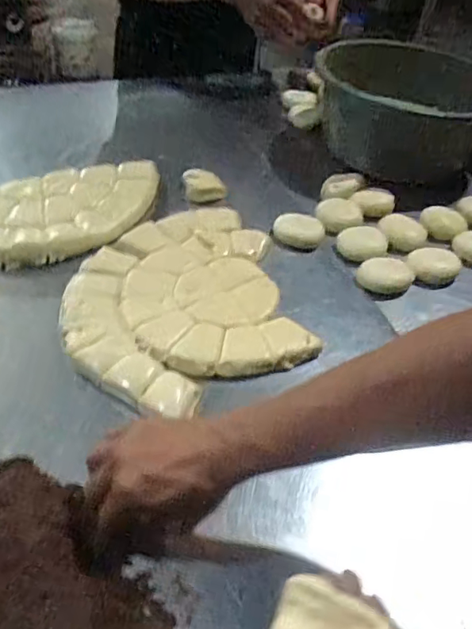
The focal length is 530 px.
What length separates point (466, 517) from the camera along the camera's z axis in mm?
429

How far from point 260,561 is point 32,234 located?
0.469 m

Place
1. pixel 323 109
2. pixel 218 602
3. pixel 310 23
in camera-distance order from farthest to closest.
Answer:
1. pixel 310 23
2. pixel 323 109
3. pixel 218 602

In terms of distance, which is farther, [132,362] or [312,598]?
[132,362]

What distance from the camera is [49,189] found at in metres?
0.757

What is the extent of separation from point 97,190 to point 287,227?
0.872 feet

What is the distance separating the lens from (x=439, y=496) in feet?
1.436

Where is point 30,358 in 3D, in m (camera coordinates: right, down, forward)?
(-0.203, 0.047, 0.533)

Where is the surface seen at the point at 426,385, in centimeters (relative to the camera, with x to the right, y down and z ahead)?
(10.6, 4.0, 29.3)

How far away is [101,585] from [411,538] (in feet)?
0.813

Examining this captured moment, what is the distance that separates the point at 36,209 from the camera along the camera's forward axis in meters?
0.713

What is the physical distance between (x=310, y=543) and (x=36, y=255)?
1.491ft

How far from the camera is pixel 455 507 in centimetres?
43.6

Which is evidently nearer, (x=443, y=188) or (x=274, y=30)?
(x=443, y=188)

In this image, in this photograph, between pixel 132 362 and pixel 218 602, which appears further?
pixel 132 362

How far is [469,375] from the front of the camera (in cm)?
28.4

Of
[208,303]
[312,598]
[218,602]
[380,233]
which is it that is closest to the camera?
[312,598]

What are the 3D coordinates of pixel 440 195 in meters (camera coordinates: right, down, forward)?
(0.357, -0.200, 0.966)

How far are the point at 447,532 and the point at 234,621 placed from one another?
192 mm

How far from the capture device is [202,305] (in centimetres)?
58.1

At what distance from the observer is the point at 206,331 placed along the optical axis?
21.81 inches

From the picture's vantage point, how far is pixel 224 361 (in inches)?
20.66

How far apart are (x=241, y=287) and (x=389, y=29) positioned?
937 millimetres
